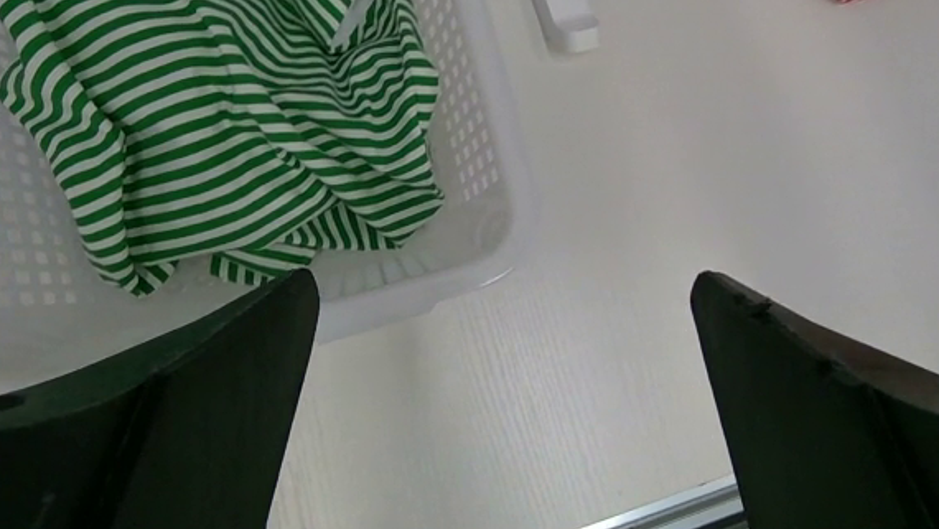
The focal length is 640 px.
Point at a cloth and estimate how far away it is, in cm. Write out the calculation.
Location: (224, 86)
Edges: (3, 71), (424, 54)
Size in pixels = sqrt((424 - 3)**2 + (71 - 54)**2) = 421 px
Actual size ~ 19.9 cm
Distance from the camera = focal length * actual size / size in pixels = 640 * 19.9 / 421 = 30.3 cm
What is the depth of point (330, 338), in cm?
28.3
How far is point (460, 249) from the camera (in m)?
0.34
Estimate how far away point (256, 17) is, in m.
0.33
